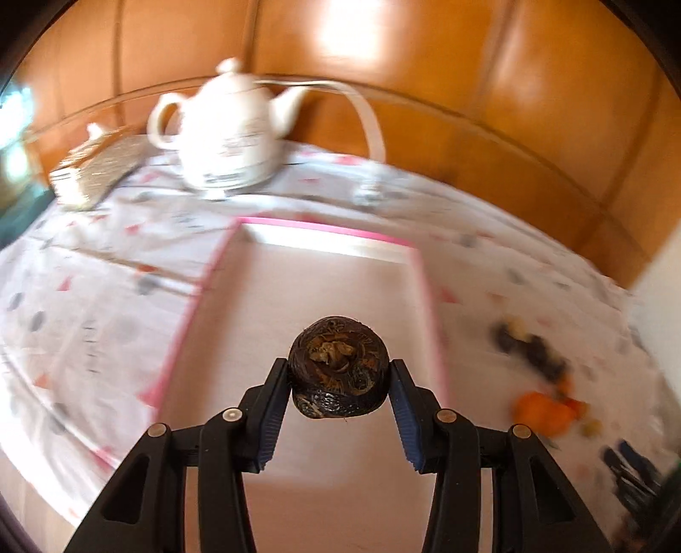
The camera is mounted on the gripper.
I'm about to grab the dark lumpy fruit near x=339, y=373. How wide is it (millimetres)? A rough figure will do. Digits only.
40

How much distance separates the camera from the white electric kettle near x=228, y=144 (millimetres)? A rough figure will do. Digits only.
263

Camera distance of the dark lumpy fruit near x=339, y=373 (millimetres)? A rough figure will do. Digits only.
96

